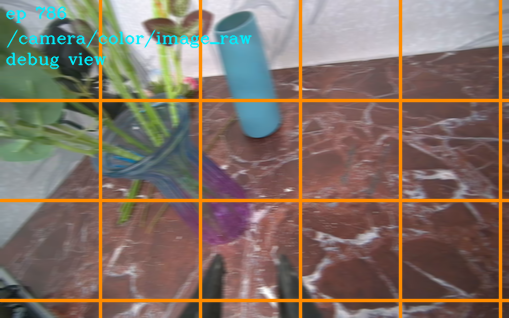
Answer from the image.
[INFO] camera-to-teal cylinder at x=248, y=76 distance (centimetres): 31.7
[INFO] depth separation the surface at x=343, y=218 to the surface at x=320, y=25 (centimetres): 21.2
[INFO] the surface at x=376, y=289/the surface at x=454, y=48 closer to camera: surface at x=376, y=289
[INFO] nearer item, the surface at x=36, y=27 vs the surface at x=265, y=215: surface at x=265, y=215
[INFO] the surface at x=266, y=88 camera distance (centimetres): 34.6
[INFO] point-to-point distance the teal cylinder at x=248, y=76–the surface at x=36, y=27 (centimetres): 71.6
